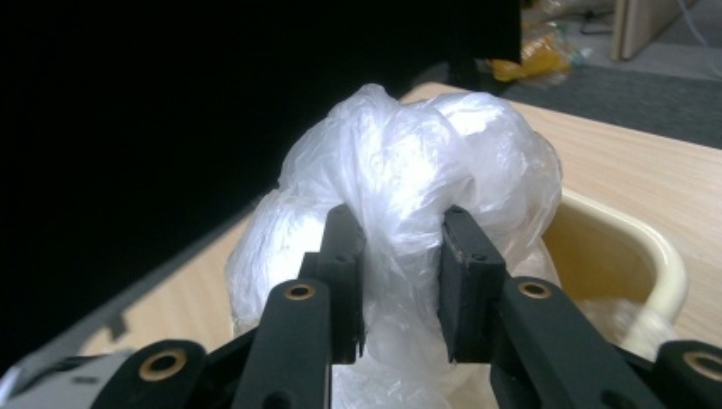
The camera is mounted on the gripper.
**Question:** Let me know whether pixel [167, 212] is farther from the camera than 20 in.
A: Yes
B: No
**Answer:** A

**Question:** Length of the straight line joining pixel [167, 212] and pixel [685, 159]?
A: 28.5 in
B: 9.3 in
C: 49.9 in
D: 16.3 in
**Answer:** C

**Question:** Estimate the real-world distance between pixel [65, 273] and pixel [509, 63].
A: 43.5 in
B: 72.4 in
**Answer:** B

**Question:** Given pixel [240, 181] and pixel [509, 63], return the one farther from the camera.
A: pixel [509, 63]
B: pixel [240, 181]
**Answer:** A

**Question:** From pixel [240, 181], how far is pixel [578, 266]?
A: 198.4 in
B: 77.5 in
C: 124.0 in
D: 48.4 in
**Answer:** D

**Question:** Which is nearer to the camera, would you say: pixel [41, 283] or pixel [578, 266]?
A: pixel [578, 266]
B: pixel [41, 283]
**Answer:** A

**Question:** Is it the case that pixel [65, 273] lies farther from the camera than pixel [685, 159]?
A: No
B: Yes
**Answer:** B

